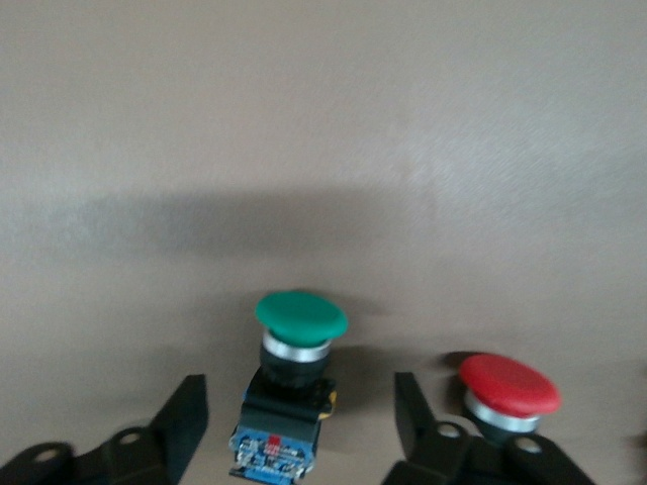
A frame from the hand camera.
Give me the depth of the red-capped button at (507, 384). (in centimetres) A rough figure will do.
16
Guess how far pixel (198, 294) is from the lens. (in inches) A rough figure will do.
7
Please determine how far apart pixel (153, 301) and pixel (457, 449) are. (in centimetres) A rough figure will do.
15
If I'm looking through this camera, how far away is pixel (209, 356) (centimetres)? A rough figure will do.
19
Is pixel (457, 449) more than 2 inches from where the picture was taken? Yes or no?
Yes.
